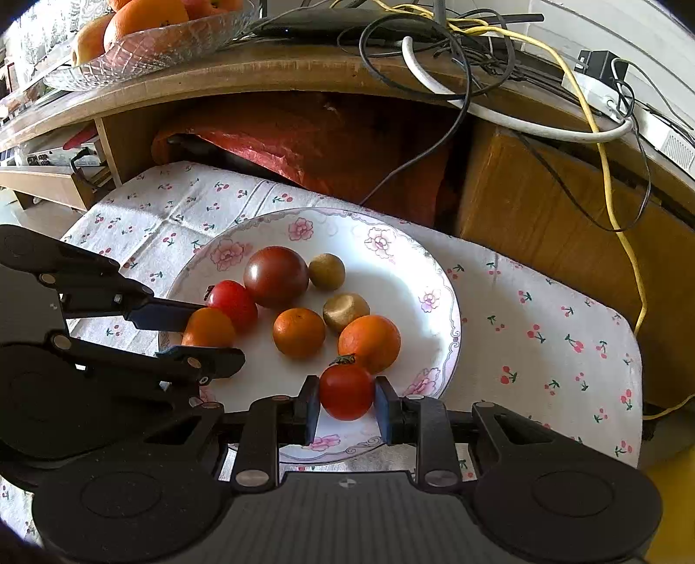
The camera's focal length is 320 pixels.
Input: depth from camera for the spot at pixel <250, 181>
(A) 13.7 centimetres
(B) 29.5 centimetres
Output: (B) 29.5 centimetres
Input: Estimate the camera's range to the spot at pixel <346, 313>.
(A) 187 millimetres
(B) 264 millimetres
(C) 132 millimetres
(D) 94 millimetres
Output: (A) 187 millimetres
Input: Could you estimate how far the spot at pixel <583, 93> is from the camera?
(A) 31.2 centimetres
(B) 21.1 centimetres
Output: (B) 21.1 centimetres
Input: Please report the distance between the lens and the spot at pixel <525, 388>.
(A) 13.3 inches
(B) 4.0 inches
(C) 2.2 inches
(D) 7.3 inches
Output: (D) 7.3 inches
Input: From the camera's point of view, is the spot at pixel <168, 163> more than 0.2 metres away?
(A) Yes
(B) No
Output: (A) Yes
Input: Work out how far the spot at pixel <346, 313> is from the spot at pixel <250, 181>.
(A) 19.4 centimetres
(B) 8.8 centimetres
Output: (A) 19.4 centimetres
